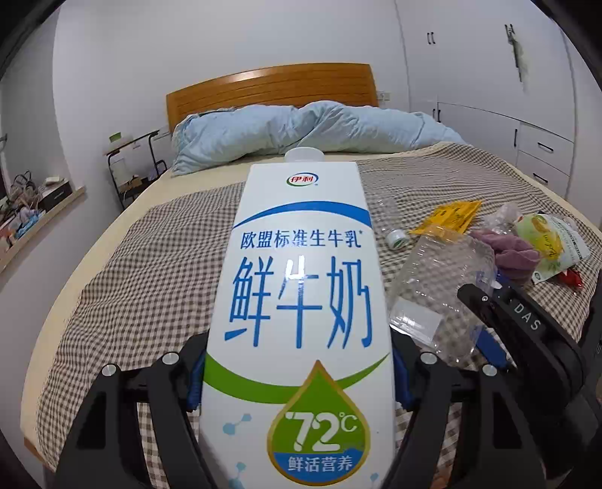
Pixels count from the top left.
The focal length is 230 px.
(1) Where along the depth axis is the tall white milk carton at (301,301), counting from the camera? I need it in inches. Round it. Don't use digits.
Solution: Four inches
(2) Depth to the blue duvet at (301,128), please. I need it in inches. Round it. Don't use digits.
Solution: Thirty-seven inches
(3) I'm trying to figure out how much farther back point (147,160) is than point (212,433). Any idea? I need it in inches. Round it. Don't use digits.
Solution: Fifty-four inches
(4) camera to the checked bed sheet at (151,263) distance pls
I need it in inches. Round it. Don't use digits.
Solution: Seventeen inches
